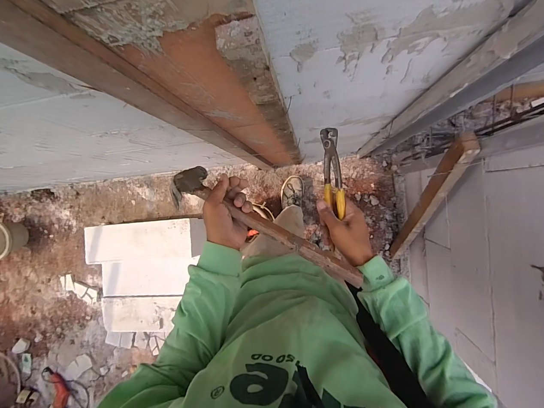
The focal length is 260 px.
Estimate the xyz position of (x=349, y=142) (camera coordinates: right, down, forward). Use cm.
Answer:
(38.3, -30.2, 129.2)

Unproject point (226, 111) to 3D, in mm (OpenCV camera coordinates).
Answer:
(-88, -180, 505)

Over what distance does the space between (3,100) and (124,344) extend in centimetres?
153.2

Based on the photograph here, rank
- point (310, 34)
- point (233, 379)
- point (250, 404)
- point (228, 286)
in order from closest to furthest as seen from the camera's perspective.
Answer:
point (250, 404)
point (233, 379)
point (310, 34)
point (228, 286)

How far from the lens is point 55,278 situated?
5.271 ft

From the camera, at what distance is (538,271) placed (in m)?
0.527

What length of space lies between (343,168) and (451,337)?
0.836 m

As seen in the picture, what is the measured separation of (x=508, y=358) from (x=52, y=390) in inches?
92.46

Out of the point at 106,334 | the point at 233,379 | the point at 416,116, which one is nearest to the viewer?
the point at 233,379

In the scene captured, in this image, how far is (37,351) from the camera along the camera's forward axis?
5.433 ft

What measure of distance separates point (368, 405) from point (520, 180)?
1.939ft

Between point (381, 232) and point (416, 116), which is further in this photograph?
point (381, 232)

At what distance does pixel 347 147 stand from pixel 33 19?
1254 mm

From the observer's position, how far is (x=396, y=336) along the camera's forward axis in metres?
0.371

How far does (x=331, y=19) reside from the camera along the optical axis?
0.276 metres

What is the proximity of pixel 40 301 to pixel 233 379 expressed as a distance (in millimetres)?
2047

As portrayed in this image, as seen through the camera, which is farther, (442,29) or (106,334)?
(106,334)

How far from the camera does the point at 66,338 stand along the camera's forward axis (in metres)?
1.629

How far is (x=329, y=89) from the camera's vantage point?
0.467 metres

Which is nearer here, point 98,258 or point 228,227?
point 228,227

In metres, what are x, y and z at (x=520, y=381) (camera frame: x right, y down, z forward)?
(0.571, 0.408, 0.601)

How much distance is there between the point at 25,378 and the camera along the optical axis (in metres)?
1.652

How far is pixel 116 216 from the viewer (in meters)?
1.585
